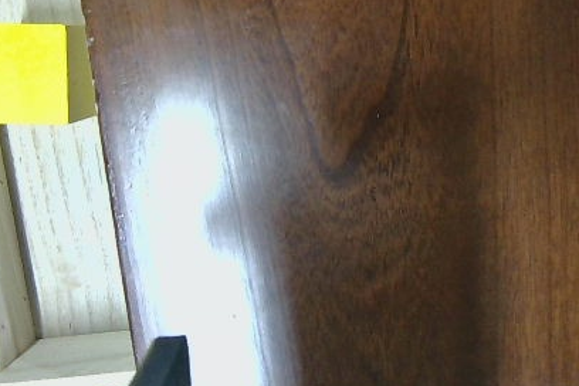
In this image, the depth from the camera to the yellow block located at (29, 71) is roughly 33 centimetres.
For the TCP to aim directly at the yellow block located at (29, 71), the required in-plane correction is 17 centimetres left and 6 centimetres up.
